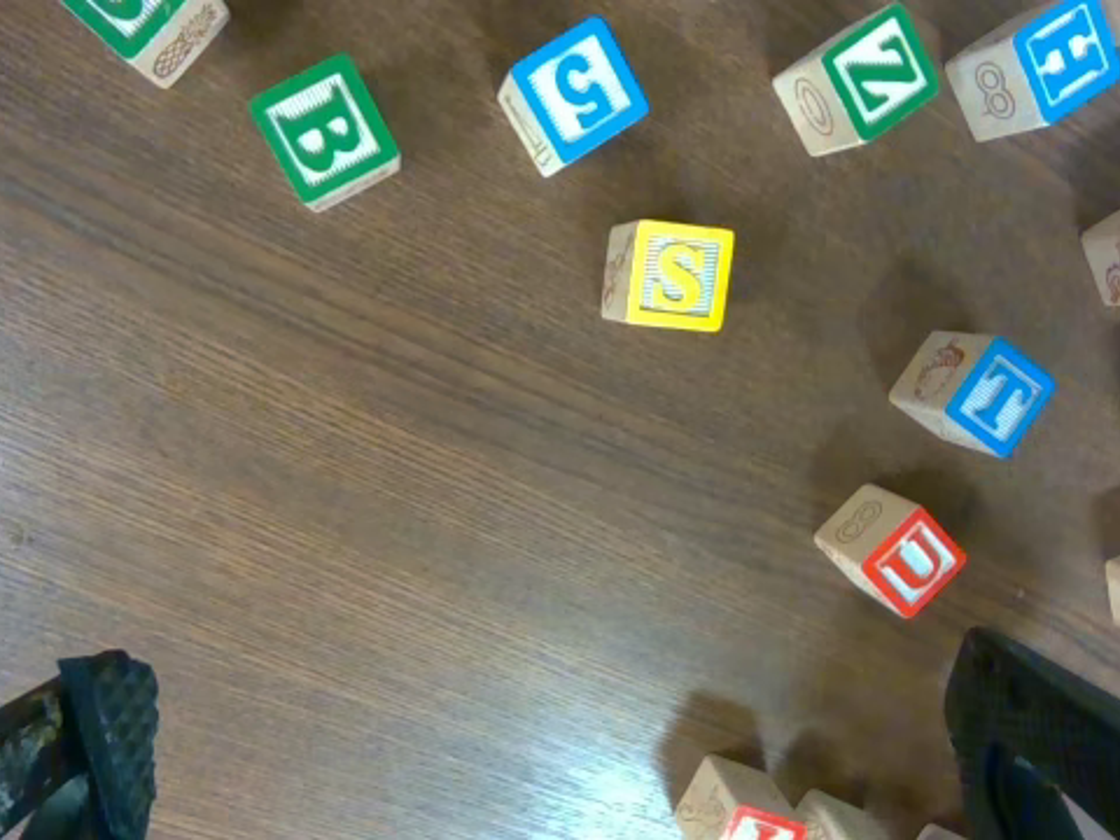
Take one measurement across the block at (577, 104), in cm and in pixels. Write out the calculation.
Physical span ≈ 3.0 cm
Endpoints: (543, 48), (601, 144)
Span in the image = sqrt((601 - 543)^2 + (144 - 48)^2) = 112 px
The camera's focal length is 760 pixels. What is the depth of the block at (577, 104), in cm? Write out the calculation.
Distance from the camera = focal length * physical span / span in the image = 760 * 3.0 / 112 = 20.4 cm
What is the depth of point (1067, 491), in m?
0.296
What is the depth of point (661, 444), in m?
0.266
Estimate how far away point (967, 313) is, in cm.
27.5
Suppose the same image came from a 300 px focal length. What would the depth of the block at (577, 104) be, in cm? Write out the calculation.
Distance from the camera = focal length * physical span / span in the image = 300 * 3.0 / 112 = 8.0 cm
